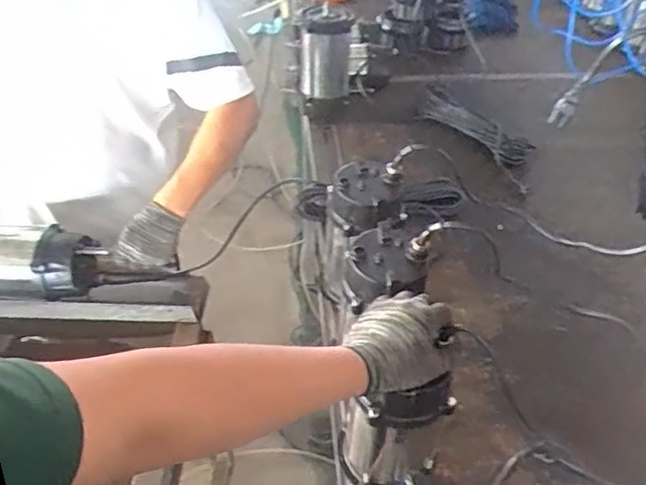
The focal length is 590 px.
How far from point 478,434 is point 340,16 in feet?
3.081

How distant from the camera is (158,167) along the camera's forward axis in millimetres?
1200

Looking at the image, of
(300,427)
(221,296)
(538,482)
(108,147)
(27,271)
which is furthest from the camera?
(221,296)

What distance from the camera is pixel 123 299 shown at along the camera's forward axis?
1.076 meters

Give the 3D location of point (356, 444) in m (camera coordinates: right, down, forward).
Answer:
(0.048, 0.289, 0.848)

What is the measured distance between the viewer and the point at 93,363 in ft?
1.450

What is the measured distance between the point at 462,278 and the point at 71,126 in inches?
31.36

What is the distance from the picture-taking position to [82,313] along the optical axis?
1028mm

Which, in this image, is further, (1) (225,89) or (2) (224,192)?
(2) (224,192)

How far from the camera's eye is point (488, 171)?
1.352 m

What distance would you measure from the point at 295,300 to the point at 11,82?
1353 millimetres

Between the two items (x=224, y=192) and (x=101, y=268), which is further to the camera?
(x=224, y=192)

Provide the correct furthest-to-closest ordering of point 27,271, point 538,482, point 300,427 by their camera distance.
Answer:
point 300,427, point 27,271, point 538,482

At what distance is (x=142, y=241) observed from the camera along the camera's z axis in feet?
3.285

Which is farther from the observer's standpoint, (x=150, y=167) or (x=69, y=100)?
(x=150, y=167)

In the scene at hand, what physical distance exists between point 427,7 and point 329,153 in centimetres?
54.5

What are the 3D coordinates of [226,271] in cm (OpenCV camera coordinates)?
(-37.2, 11.2, 229.4)

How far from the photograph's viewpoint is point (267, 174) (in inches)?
96.88

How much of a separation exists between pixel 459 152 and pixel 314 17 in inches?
18.53

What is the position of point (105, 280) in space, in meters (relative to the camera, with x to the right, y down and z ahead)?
(-0.393, 0.069, 1.083)

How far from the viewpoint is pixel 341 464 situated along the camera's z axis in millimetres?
853

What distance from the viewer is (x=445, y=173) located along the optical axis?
1.267m

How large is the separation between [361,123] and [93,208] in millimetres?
692
